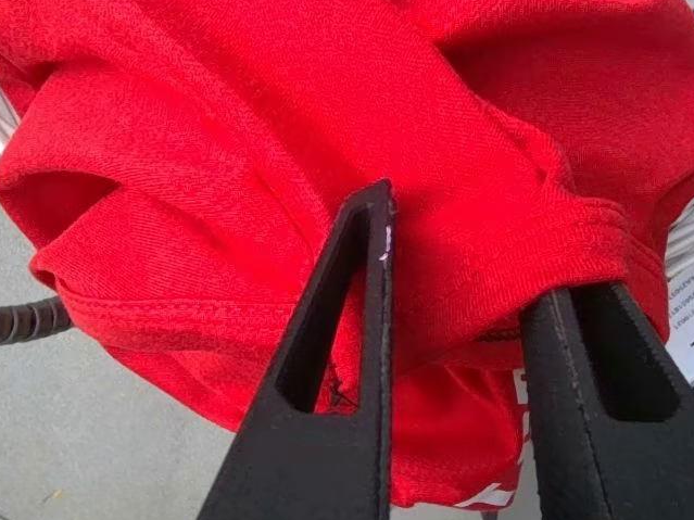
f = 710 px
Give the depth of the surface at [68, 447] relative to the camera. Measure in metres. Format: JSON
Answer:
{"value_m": 0.748}
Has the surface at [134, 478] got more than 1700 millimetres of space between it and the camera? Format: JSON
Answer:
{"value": false}
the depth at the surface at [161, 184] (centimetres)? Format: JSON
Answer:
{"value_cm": 14.9}
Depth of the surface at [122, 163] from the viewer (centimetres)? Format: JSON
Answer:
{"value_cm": 15.3}
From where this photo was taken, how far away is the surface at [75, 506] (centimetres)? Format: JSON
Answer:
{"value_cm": 78.5}
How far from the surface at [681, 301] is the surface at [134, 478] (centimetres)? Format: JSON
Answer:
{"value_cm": 59.9}
